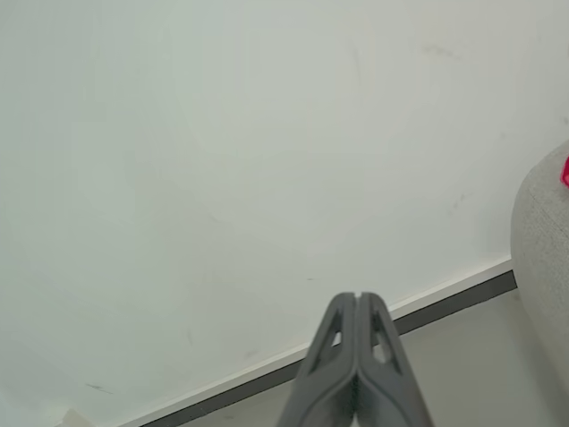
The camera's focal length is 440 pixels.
As far as I can tell, pixel (187, 314) is 855 mm from the camera.
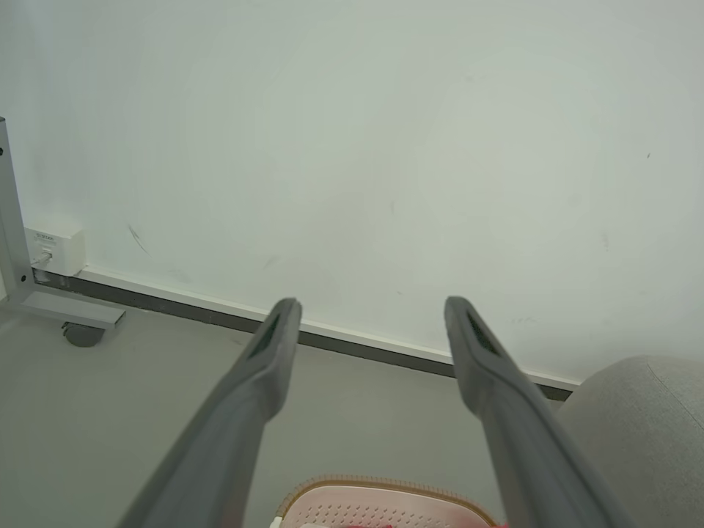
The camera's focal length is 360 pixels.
As far as I can tell, the seat at (700, 433) is 421 mm from the camera.
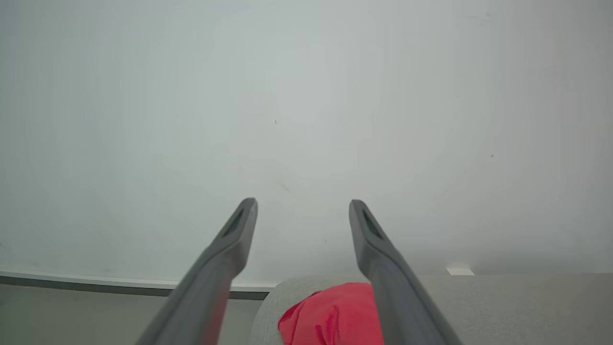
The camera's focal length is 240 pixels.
As far as I can tell, pixel (185, 52) is 479 mm from the camera.
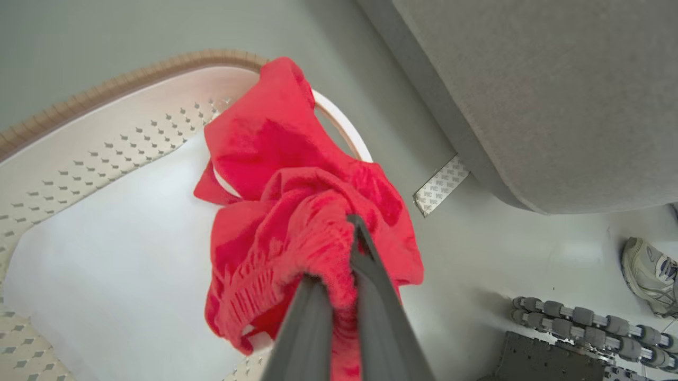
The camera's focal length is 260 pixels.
As far as I can tell, the pale liner sheet at (105, 253) is 228 mm from the camera.
